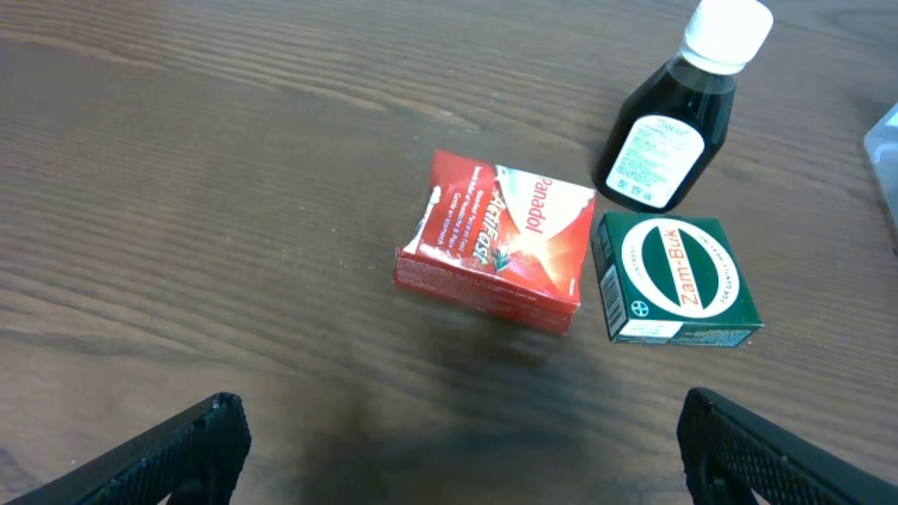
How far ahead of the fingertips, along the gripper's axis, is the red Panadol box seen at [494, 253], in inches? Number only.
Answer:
5
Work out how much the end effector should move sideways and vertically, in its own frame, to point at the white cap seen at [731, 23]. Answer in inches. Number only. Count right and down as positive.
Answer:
(5, -3)
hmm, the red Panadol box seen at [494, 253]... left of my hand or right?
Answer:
right
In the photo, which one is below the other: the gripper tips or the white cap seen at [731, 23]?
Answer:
The gripper tips.
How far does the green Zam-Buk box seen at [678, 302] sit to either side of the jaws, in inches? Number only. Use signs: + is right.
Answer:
4
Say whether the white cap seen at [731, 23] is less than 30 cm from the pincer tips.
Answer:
Yes.
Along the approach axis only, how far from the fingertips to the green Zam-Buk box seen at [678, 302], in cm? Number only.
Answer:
11
